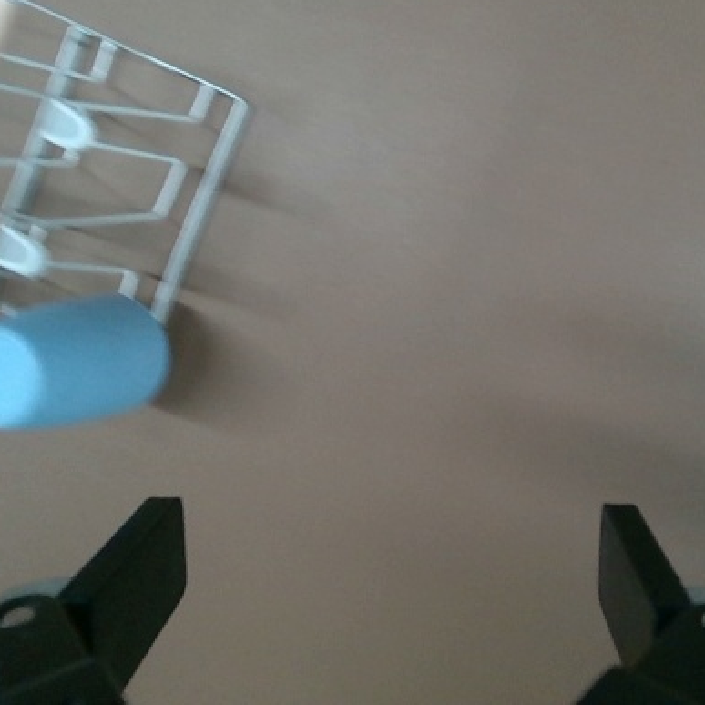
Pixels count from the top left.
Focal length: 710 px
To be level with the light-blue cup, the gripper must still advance 20.9 centimeters.
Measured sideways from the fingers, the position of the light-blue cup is 18.1 centimeters to the left.
